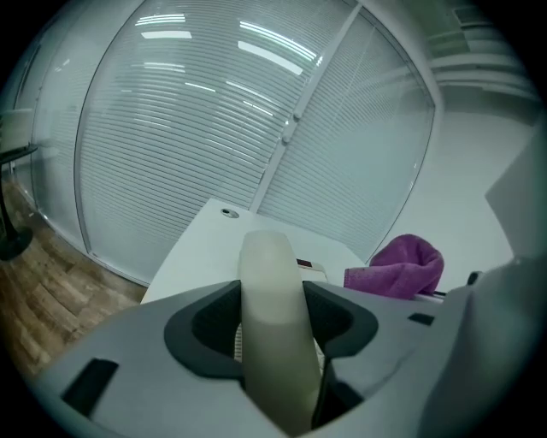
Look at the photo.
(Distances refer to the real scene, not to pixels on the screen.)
The Euclidean distance from the spot at pixel [360, 185] to the spot at pixel [263, 227] measures 582 millimeters.
The Euclidean distance from the spot at pixel [238, 130] to the spot at pixel [347, 257] measures 764 millimeters.
The Euclidean distance from the spot at pixel [303, 212] to the spot at pixel [216, 191] measures 417 millimeters.
Of the spot at pixel [347, 257] and the spot at pixel [238, 130], the more remote from the camera is the spot at pixel [347, 257].
